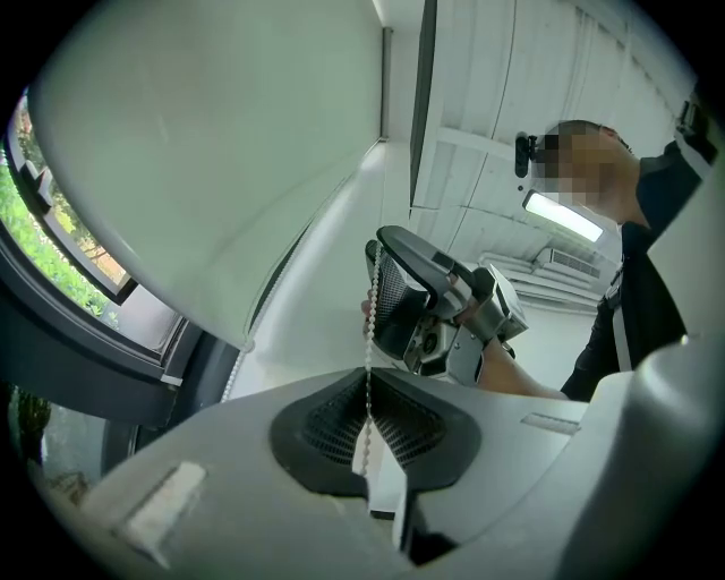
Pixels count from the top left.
Depth to pixel 403,300, please. (Unit: millimetres)
183 mm

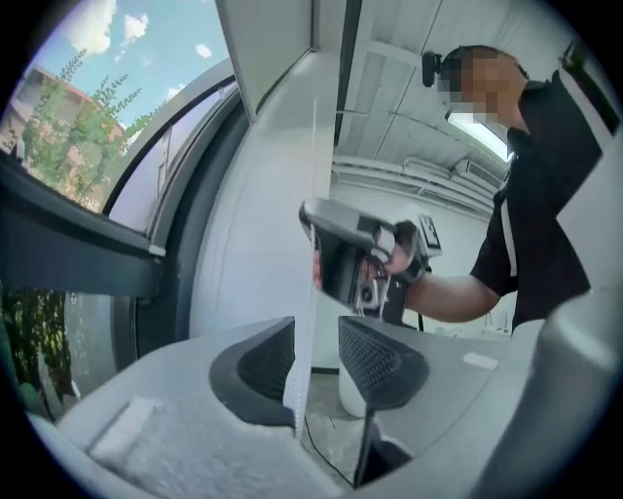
Depth to pixel 389,272, please. (Unit: millimetres)
146 mm

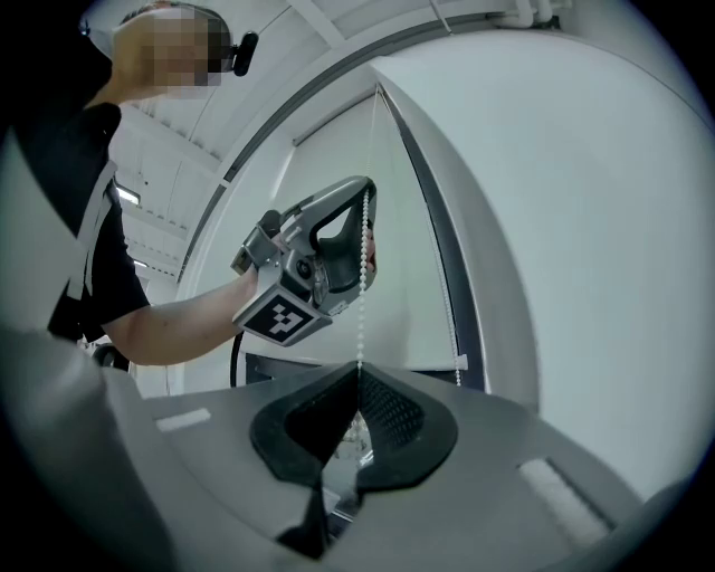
Depth to pixel 438,269, please. (Unit: millimetres)
296 mm

